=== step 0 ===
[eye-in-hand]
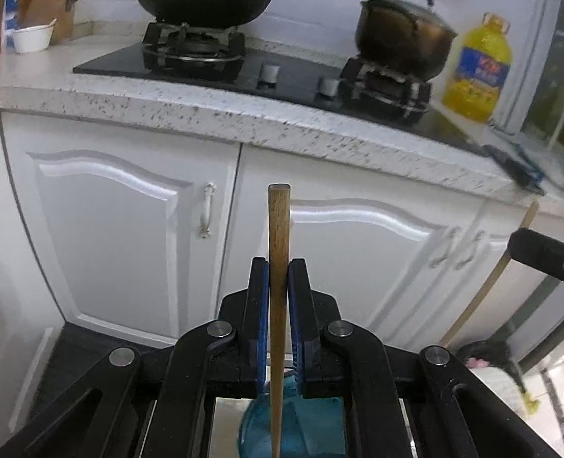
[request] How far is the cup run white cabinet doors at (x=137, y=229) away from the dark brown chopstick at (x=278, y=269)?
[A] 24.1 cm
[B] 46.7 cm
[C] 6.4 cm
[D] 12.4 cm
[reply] B
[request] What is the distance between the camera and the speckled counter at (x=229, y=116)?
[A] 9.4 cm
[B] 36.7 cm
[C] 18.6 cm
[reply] B
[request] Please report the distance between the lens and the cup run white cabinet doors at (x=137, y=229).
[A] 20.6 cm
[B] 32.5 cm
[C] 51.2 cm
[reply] C
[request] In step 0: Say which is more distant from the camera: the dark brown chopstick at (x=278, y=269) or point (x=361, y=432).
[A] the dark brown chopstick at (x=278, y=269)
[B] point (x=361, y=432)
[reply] A
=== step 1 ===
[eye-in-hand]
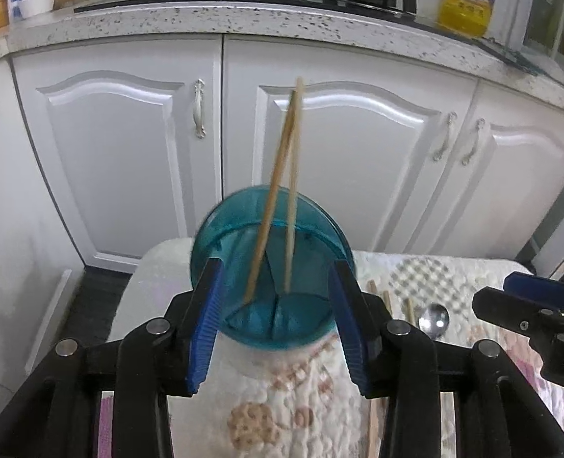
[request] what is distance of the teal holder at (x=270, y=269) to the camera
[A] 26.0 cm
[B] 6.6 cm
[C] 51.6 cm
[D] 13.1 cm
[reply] A
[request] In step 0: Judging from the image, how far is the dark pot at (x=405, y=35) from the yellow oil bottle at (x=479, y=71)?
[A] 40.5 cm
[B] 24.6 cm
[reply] A
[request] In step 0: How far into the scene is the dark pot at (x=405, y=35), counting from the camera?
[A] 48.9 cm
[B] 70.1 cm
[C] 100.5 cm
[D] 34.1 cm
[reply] A
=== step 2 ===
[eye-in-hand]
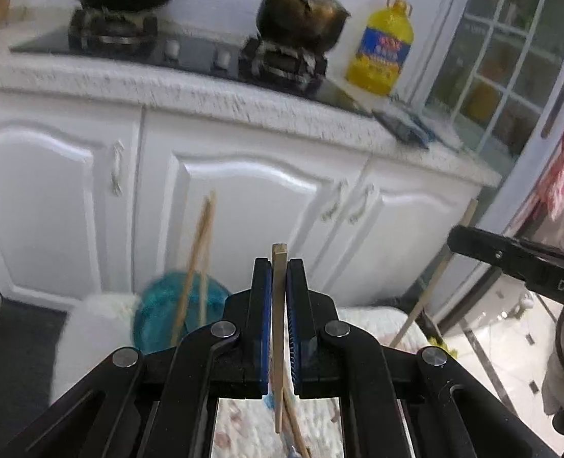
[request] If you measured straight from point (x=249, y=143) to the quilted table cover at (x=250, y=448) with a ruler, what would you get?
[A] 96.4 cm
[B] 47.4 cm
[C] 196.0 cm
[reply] B
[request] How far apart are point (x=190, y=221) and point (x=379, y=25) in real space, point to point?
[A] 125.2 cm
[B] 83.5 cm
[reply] B
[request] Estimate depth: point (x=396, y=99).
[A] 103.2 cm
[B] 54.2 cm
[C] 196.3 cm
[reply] A
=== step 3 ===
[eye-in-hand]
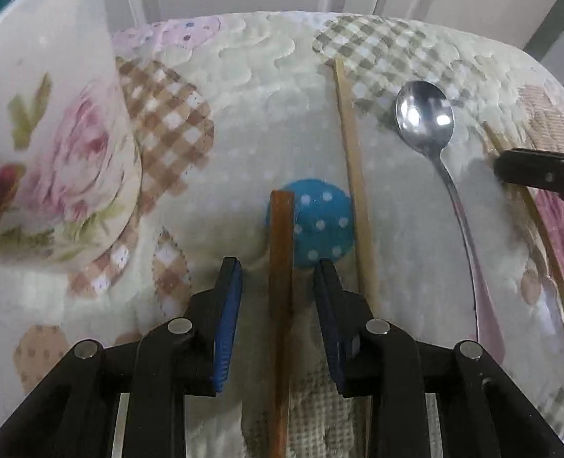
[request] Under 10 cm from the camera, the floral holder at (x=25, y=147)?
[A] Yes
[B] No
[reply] A
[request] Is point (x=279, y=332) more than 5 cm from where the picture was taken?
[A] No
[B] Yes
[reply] B
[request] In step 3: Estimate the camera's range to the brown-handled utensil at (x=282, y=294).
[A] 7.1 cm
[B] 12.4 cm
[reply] B
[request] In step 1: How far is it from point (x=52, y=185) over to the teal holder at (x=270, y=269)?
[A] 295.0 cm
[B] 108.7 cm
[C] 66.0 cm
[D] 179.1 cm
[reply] C
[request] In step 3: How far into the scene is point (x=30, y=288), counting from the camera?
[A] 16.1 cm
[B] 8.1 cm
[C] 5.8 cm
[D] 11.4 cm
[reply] D
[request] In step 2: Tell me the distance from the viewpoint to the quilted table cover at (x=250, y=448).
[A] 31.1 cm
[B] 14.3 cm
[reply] A
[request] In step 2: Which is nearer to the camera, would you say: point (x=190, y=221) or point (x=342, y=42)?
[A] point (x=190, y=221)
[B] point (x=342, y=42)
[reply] A
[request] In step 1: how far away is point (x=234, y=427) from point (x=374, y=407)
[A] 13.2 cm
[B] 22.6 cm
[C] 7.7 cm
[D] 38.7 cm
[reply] A
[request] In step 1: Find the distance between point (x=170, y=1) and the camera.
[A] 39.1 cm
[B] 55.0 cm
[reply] A
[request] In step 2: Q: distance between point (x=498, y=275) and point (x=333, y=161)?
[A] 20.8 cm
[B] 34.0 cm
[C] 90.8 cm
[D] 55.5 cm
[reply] C
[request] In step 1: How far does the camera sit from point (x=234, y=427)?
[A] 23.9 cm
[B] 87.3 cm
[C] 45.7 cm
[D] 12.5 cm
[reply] A
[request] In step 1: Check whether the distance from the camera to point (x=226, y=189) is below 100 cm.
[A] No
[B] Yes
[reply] B
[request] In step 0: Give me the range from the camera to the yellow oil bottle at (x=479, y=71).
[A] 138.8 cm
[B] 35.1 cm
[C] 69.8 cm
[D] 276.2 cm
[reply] C
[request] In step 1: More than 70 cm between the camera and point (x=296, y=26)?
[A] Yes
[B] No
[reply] B
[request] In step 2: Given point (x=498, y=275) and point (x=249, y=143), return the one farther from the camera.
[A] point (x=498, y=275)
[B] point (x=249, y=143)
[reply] A
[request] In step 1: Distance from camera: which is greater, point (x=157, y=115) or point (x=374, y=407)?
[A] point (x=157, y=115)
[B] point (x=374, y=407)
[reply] A
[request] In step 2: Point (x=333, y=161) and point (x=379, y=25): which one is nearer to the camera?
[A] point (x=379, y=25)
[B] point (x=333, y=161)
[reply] B
